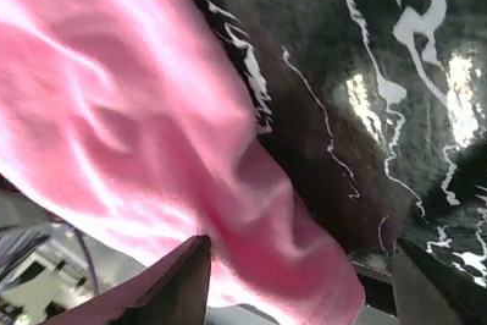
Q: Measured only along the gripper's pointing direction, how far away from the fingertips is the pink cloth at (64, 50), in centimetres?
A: 1.9 cm more.
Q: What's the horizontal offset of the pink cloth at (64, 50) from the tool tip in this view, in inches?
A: That's 2.2 in to the left.
